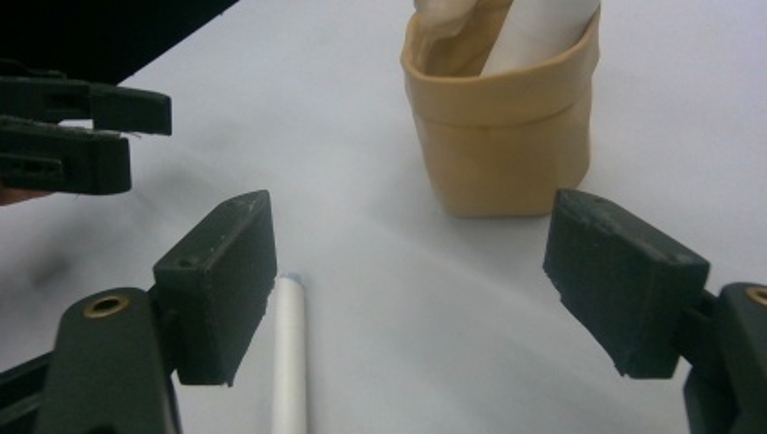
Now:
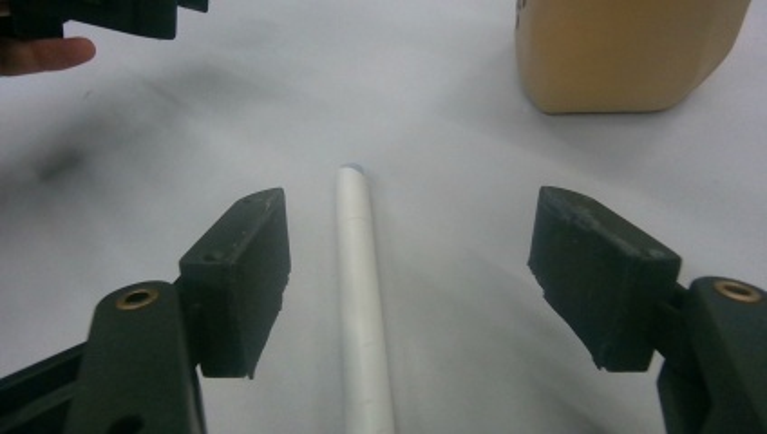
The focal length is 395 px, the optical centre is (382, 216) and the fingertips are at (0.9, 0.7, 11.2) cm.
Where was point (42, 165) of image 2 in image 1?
[35, 271]
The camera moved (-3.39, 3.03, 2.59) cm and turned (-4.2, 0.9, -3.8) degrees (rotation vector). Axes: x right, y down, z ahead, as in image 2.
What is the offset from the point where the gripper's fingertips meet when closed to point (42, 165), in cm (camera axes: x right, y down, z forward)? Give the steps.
Match in image 1: (35, 271)
Lens distortion: small
Without the rotation = (35, 271) rotated by (4.2, -0.9, 3.8) degrees = (24, 219)
Shift in y = 219 − 165 = 54 px
Pixels from centre = 219 − 216 = 3 px
Depth = (focal length × move down − pixels from centre × move ahead) ÷ shift = (395 × 3.03 − 3 × 2.59) ÷ 54 = (1196.85 − 7.77) ÷ 54 = 1189.08 ÷ 54 = 22.0 cm
Right of the camera ≈ -19.2 cm
Down from the camera ≈ -2.9 cm
From the fingertips = (right, down, depth) − fingertips = (-19.2, -2.9, 22.0) − (0.9, 0.7, 11.2) = (-20.1, -3.6, 10.8) cm
Would the fingertips close on that exact spot? no
